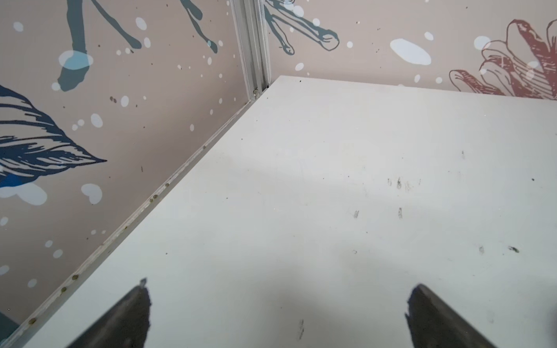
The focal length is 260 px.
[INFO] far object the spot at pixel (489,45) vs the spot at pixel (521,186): The spot at pixel (489,45)
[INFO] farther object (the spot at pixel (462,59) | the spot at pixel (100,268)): The spot at pixel (462,59)
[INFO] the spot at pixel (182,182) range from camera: 31.5 cm
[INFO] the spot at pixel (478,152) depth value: 29.6 cm
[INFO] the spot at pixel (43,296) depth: 28.2 cm
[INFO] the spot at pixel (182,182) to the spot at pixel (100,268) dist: 10.9 cm
